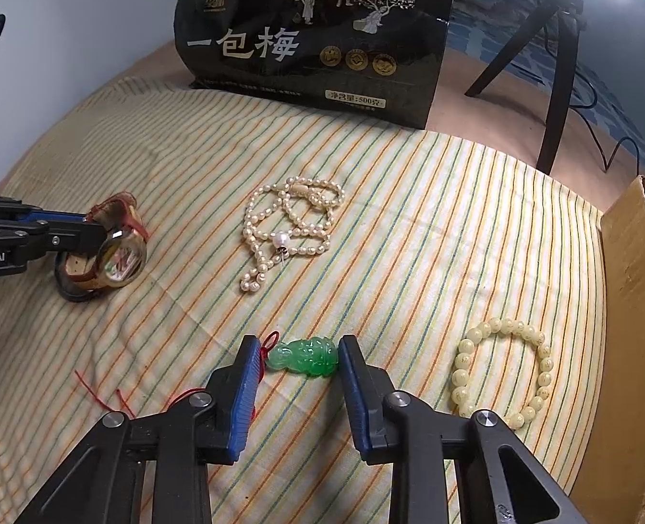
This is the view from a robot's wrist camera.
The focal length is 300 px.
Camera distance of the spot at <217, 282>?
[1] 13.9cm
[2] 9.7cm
[1]
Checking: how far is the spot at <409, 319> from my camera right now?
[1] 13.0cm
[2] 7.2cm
[1]
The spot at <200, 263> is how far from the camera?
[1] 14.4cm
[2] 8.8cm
[1]
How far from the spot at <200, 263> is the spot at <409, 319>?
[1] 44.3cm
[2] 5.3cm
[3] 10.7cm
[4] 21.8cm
[3]
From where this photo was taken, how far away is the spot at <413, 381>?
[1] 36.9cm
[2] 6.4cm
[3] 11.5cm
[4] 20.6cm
[3]
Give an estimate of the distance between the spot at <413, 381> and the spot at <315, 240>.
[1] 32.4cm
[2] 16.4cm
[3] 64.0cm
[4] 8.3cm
[4]
